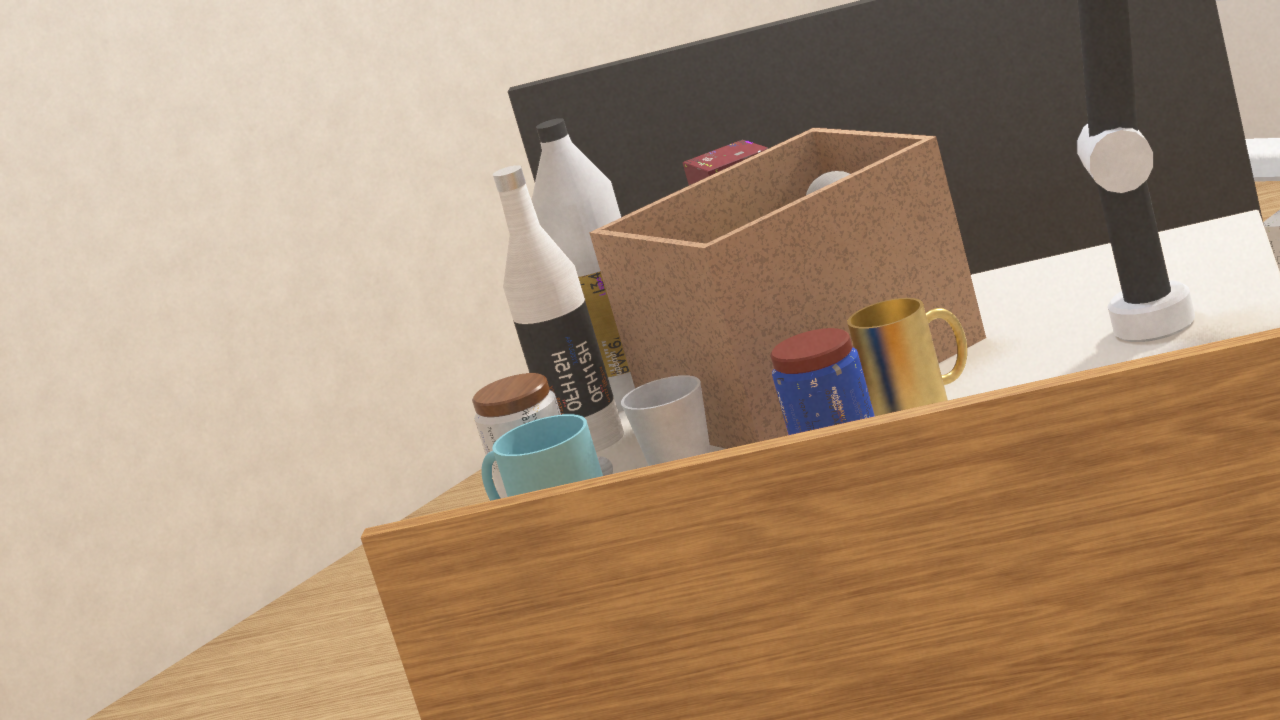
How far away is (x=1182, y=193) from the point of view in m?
3.227

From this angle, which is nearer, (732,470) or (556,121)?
(732,470)

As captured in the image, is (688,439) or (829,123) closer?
(688,439)

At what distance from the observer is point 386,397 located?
18.320 ft

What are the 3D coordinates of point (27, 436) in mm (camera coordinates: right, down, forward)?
(-1089, 136, 4984)

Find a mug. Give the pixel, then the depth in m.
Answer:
(903, 354), 2.650 m

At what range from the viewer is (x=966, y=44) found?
3.194 metres

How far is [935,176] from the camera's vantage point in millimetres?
2809

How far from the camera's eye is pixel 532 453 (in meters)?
2.586

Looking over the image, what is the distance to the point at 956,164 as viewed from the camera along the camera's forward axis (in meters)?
3.243

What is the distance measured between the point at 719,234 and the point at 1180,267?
0.480 metres

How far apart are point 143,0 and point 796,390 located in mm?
2860

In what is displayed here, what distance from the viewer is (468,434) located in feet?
18.849

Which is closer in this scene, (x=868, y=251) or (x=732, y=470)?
(x=732, y=470)

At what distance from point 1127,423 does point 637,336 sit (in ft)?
2.362

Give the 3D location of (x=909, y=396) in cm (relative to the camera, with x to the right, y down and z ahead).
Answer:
(25.6, 3.5, 266.3)

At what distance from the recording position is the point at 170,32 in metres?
5.186
